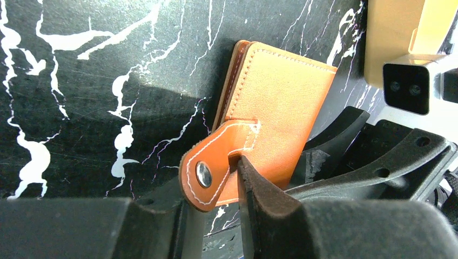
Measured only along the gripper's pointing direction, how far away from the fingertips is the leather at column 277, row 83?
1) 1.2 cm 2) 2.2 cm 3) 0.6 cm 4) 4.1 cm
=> 2) 2.2 cm
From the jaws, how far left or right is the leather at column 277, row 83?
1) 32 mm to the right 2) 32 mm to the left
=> 1) 32 mm to the right
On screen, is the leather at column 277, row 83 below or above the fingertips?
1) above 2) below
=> 1) above
